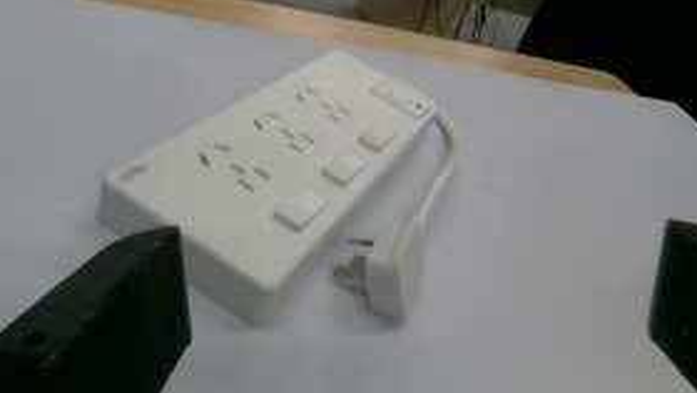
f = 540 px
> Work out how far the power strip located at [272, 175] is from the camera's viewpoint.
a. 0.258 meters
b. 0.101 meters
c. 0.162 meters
a.
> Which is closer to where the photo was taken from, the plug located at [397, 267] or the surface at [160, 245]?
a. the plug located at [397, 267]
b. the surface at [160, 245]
b.
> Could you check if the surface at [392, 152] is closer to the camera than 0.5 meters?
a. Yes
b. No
a.
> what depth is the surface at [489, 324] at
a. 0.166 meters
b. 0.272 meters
b.
